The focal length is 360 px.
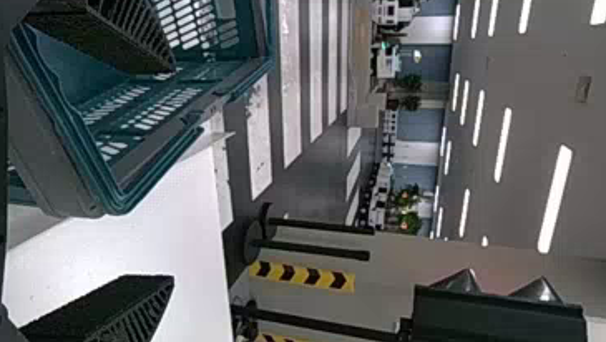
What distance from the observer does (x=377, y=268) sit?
104.94 inches

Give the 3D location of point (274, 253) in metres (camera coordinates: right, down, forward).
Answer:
(-0.223, 0.653, 2.855)

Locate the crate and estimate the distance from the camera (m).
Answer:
[98,185], 0.196 m

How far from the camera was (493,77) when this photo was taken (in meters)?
6.940

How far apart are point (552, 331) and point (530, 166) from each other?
3.684 meters

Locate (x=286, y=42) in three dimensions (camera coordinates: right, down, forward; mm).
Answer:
(-144, -1122, 3146)

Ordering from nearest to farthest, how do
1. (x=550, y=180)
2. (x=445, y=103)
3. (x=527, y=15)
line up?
(x=550, y=180) → (x=527, y=15) → (x=445, y=103)

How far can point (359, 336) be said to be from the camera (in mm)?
1682

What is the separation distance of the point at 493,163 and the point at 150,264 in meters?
7.037

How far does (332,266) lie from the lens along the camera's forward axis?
8.933ft

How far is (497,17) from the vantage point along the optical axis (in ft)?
23.110

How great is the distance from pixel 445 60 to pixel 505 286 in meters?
12.282

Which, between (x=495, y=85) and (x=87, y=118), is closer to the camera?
(x=87, y=118)

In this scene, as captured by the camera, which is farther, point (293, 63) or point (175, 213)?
point (293, 63)

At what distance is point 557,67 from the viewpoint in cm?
402.9

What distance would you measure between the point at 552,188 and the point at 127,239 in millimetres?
4475

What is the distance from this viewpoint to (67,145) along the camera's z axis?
18.5 centimetres

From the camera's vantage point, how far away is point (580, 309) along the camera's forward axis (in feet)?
5.018
